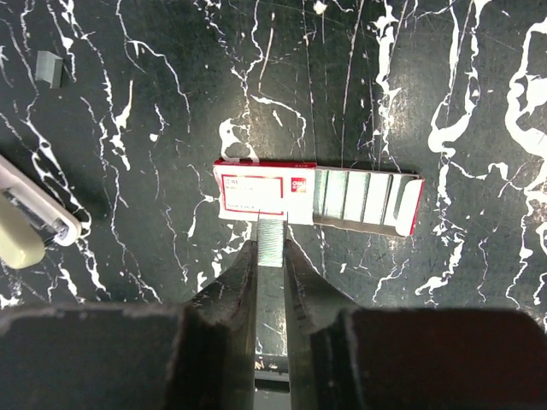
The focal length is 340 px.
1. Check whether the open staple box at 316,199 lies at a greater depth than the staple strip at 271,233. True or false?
true
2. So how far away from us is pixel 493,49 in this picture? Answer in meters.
0.172 meters
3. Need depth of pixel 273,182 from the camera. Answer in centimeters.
21.6 centimeters
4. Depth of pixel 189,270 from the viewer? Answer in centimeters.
27.6 centimeters
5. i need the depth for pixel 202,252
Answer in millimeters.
265 millimeters
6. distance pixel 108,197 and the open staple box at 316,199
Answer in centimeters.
16.7 centimeters
